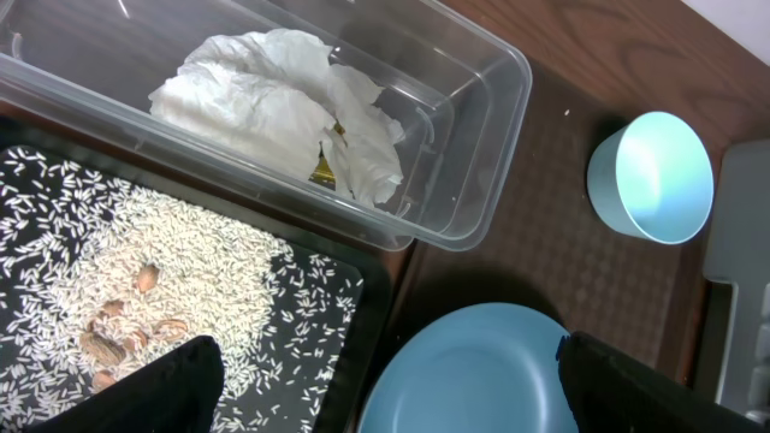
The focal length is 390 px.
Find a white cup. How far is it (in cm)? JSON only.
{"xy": [651, 178], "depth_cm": 39.1}
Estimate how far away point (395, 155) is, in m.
0.283
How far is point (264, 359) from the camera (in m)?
0.274
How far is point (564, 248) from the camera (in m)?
0.362
